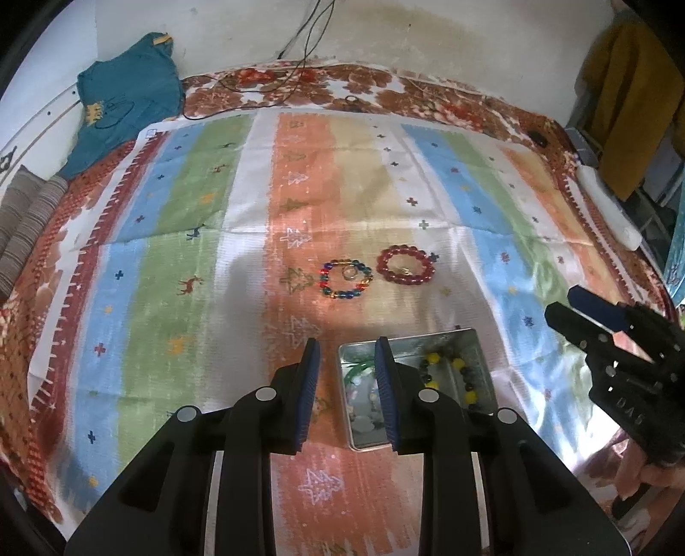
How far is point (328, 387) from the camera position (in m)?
0.250

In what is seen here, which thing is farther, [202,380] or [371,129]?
[371,129]

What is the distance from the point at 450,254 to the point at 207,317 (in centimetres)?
33.5

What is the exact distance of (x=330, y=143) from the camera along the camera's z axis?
19.09 inches

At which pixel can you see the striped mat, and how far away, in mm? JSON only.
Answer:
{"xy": [193, 257], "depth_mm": 305}

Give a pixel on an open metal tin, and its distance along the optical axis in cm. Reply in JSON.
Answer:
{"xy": [471, 340], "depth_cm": 23.7}

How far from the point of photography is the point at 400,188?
430 millimetres

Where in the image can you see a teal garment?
(129, 103)

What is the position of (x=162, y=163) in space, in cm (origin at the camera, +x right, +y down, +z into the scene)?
(-38.6, -24.9, 41.0)

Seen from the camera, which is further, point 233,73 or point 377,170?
point 233,73

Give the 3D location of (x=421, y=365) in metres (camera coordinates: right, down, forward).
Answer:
(0.082, 0.092, 0.271)

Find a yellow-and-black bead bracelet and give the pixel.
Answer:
(458, 372)

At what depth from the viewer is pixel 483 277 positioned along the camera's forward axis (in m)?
0.354

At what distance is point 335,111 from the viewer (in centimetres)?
58.2

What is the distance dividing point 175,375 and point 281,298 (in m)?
0.152

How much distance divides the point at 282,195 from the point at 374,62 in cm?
74.4

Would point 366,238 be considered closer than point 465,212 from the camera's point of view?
Yes

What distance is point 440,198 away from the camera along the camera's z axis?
433 mm

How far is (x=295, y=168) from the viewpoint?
42.5 cm

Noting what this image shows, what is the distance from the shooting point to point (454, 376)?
0.853 feet

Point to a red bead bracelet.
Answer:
[406,264]

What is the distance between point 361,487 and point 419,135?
703mm

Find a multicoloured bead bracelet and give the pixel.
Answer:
(346,279)
